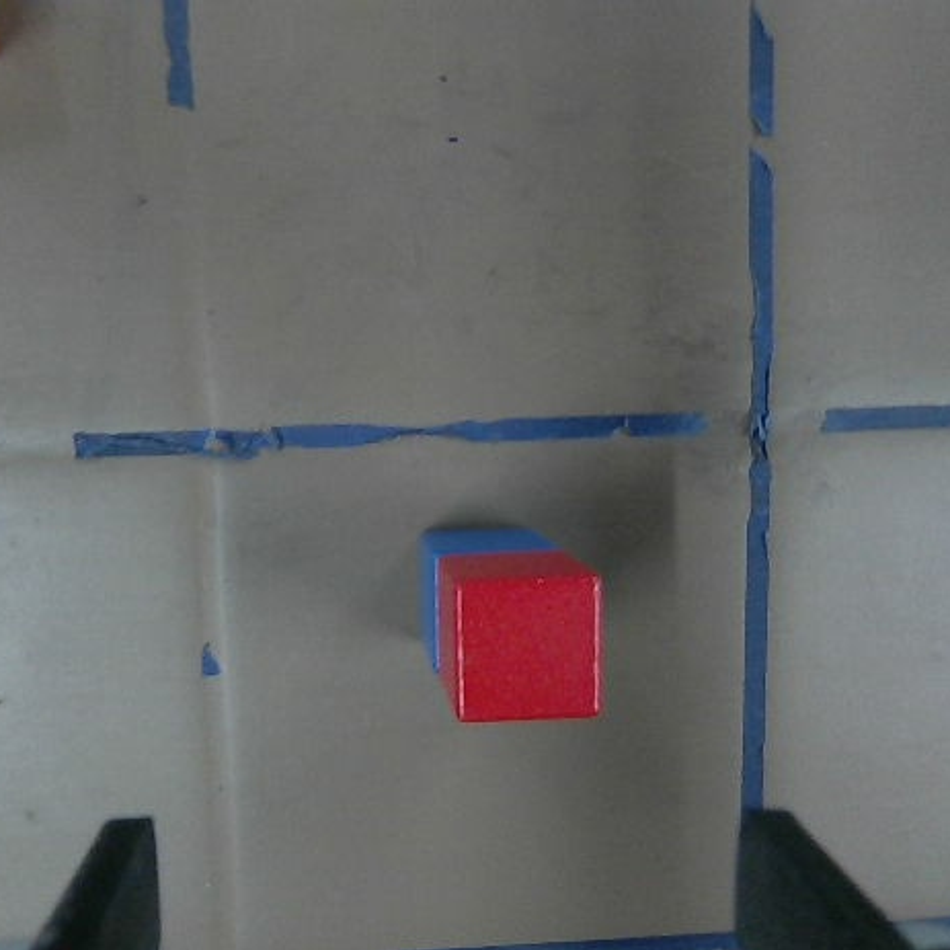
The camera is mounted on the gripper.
<question>my fingertips and the red block located at <520, 614>: how far apart?</question>
<answer>About 6.2 inches.</answer>
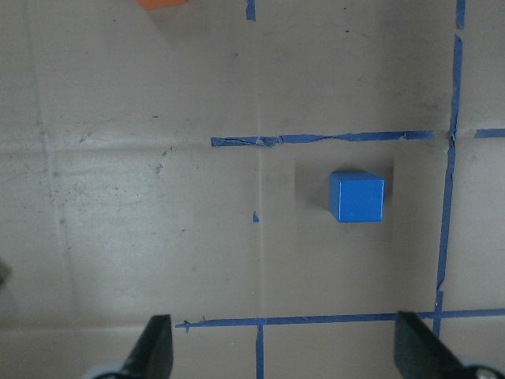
<question>my fingertips and the blue block: how far apart?</question>
<answer>About 10.5 inches.</answer>
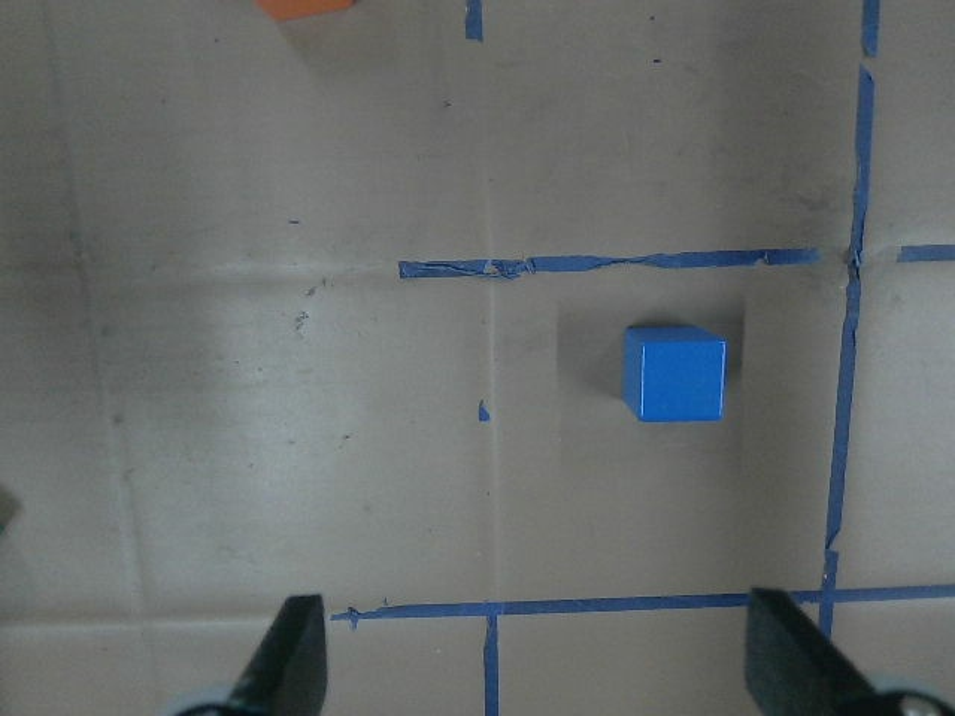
<question>my fingertips and the blue block: how far apart?</question>
<answer>About 10.5 inches.</answer>
